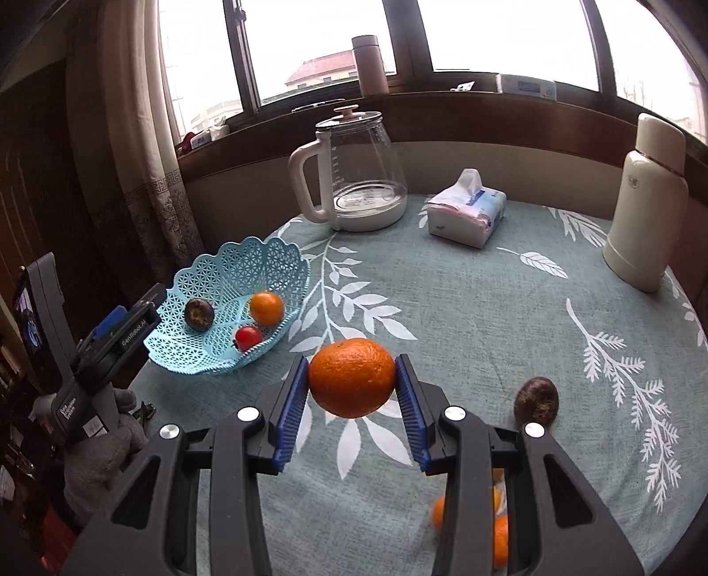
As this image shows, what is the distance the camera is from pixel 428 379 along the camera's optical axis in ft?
0.730

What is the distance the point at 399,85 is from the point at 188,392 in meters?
0.778

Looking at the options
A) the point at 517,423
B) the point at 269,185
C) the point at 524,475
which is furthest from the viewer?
the point at 269,185

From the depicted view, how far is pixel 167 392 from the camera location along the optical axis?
0.239m

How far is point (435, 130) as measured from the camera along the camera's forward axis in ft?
1.615

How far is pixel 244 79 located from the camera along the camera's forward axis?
633 mm

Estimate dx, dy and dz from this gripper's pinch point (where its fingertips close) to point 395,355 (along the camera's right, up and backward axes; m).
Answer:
(0.040, -0.022, -0.119)

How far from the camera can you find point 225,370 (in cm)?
21.5

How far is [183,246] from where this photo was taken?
856mm

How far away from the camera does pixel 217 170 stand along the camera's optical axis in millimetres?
767

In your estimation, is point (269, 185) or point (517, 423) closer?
point (517, 423)

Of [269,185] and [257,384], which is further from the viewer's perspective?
[269,185]

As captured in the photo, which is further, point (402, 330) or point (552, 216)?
point (552, 216)

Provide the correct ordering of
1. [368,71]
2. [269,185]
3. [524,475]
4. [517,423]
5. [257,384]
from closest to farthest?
[524,475] < [517,423] < [257,384] < [368,71] < [269,185]

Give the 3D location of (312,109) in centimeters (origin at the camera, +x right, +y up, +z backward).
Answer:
(-9.6, 44.6, -55.2)

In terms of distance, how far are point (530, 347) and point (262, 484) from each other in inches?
10.49

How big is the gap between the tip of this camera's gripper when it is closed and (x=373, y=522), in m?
0.121

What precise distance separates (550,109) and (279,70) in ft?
2.547

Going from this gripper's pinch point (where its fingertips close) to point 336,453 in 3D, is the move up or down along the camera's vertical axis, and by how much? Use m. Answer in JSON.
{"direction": "down", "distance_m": 0.087}

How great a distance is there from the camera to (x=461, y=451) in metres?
0.059

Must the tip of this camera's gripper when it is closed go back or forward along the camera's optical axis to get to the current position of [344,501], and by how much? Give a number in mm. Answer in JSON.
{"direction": "forward", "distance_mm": 23}

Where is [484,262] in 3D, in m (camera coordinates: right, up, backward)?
(0.172, 0.040, -0.324)

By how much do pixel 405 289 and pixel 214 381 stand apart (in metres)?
0.238

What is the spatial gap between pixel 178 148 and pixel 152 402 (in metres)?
1.024

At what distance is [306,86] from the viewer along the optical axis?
2.145ft

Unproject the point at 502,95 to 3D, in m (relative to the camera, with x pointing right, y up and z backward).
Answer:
(0.303, 0.396, -0.379)

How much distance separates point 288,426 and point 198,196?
1.053 m
